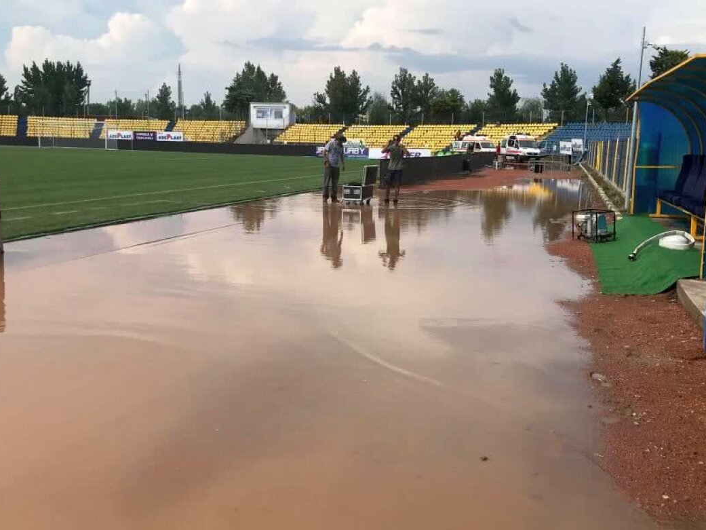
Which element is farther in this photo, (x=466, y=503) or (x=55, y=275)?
(x=55, y=275)

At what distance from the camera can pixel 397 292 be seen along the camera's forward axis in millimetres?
8930

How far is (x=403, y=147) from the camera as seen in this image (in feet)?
70.2

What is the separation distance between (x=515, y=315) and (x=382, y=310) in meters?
1.46

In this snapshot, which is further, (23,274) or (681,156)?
(681,156)

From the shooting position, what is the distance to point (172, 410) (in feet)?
16.6

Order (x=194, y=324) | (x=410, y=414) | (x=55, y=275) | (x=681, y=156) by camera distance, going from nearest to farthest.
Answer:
1. (x=410, y=414)
2. (x=194, y=324)
3. (x=55, y=275)
4. (x=681, y=156)

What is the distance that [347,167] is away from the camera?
4397 centimetres

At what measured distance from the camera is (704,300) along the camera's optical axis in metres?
7.70

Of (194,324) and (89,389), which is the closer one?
(89,389)

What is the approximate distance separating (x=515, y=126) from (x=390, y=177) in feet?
208

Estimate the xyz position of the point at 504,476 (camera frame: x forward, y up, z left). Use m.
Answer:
(4.24, -1.25, -0.89)

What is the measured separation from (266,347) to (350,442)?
2104mm

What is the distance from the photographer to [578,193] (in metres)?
28.0

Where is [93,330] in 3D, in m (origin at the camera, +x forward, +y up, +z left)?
(6.92, -0.64, 2.52)

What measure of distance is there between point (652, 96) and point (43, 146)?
70.4 m

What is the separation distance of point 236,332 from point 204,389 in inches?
61.9

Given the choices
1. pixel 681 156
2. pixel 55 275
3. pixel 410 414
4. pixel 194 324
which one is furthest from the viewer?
pixel 681 156

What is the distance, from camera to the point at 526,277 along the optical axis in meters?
10.1

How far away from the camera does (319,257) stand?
11.4 meters

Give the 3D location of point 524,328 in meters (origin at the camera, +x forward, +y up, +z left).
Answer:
(7.41, -0.66, -1.77)

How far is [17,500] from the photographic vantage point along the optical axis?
378 centimetres

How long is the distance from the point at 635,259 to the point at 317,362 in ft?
22.0
